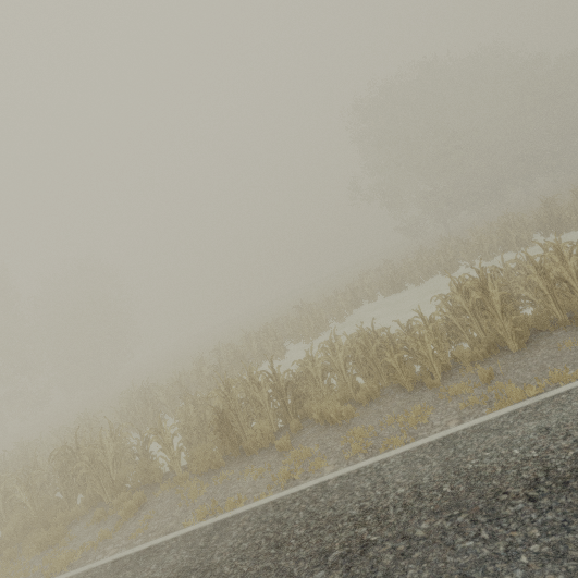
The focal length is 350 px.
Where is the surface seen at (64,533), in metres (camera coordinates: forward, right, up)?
(8.82, -5.48, -5.97)

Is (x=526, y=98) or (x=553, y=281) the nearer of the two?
(x=553, y=281)

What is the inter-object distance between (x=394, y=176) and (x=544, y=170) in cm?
1342

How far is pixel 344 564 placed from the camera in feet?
13.8

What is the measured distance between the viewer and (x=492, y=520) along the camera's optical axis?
388 cm

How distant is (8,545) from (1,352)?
30.0 meters

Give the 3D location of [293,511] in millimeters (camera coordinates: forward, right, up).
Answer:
(5605, 67, -3438)

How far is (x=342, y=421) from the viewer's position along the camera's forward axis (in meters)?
8.15

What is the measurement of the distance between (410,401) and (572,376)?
288 cm

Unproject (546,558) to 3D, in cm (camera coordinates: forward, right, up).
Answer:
(328, 232, -242)

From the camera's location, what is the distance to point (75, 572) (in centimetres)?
681

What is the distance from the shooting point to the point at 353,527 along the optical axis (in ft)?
15.4

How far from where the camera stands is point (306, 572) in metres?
4.34

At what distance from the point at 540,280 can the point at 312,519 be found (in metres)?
6.85

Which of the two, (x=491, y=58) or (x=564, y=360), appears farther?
(x=491, y=58)

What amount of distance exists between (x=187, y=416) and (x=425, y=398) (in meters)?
7.47

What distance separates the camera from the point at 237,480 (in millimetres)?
7711

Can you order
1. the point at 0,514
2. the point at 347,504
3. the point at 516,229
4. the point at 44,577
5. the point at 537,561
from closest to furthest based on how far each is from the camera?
the point at 537,561 → the point at 347,504 → the point at 44,577 → the point at 0,514 → the point at 516,229

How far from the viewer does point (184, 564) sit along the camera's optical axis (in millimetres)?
5527

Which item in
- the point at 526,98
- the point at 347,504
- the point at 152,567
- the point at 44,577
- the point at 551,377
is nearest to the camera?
the point at 347,504

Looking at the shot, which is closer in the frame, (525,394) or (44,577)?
(525,394)

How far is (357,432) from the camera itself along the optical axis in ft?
23.3
